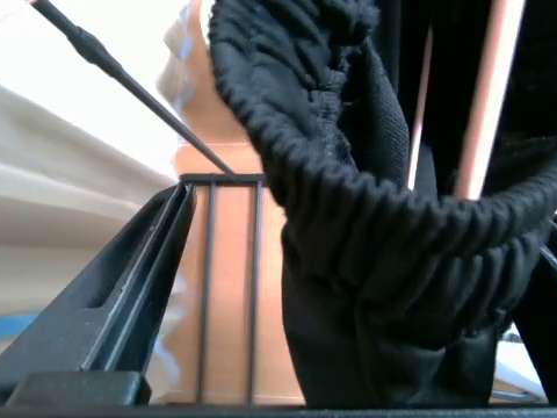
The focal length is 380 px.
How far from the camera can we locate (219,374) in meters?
1.253

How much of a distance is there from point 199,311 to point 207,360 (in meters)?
0.161

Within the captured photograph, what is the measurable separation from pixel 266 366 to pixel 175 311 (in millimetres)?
361

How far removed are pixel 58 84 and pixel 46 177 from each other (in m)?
0.184

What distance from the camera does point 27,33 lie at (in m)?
0.678

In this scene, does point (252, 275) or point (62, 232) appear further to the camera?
point (252, 275)

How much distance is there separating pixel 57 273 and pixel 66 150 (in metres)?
0.250

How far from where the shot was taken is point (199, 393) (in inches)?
49.30

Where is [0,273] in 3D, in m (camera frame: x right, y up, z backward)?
(-0.465, -0.108, -0.665)

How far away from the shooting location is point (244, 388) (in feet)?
4.038

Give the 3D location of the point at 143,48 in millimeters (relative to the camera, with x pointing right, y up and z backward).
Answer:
(-355, 426, -1025)

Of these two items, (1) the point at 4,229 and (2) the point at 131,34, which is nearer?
(1) the point at 4,229

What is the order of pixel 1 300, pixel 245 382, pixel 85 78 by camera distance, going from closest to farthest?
pixel 1 300
pixel 85 78
pixel 245 382

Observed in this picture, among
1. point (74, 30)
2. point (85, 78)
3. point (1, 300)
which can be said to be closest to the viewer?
point (74, 30)

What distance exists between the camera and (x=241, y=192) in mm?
1348

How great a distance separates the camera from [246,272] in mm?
1294

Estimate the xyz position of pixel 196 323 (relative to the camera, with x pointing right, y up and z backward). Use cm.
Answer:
(-27.3, -38.6, -129.8)

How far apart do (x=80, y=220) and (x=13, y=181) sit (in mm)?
184

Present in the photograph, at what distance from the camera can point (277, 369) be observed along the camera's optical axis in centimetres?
121.7

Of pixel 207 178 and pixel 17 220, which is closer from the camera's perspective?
pixel 17 220

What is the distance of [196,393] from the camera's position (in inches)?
49.35

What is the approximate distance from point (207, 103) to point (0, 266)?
936 mm

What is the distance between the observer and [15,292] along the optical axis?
2.274 ft
